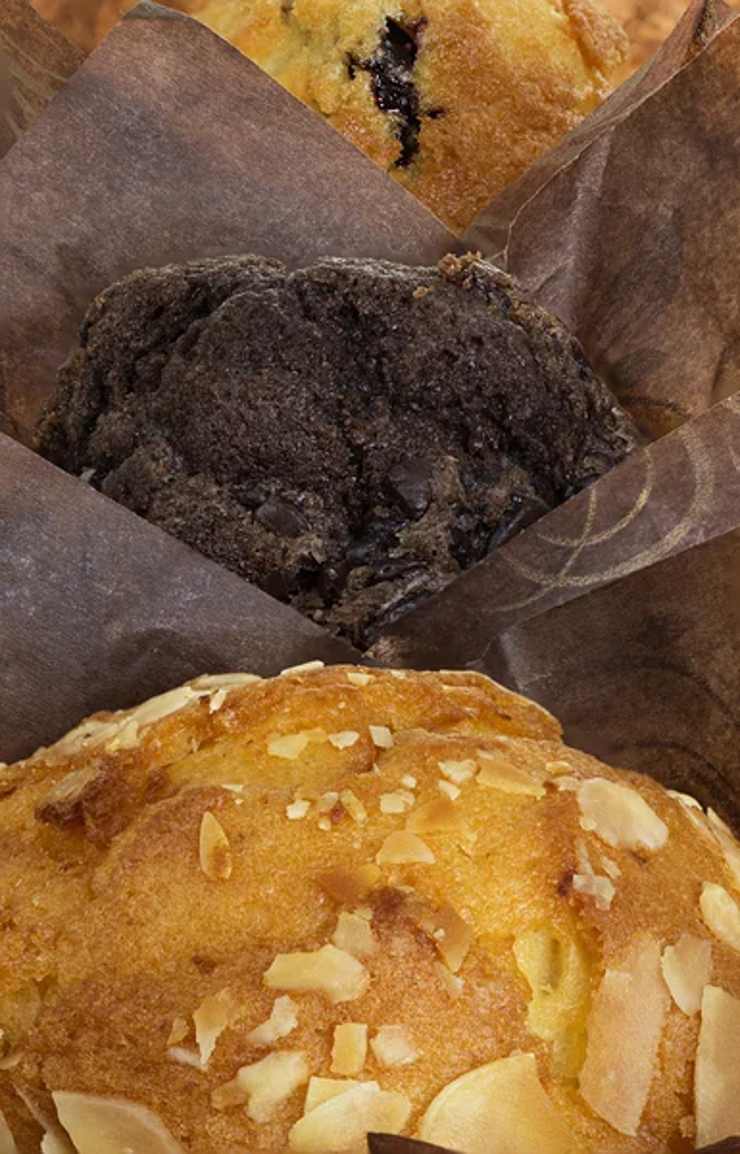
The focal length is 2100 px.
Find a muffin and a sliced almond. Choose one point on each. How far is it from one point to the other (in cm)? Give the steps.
Muffin: pixel (333, 424), depth ~ 27.2 cm
Sliced almond: pixel (625, 1037), depth ~ 20.2 cm
Gap across the image ~ 7.1 cm
Depth gap = 27.2 - 20.2 = 7.0 cm
Total distance = sqrt(gap across the image**2 + depth gap**2) = sqrt(7.1**2 + 7.0**2) = 10.0 cm
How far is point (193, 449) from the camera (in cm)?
27.0
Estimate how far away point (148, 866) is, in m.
0.21
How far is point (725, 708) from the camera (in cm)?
24.6
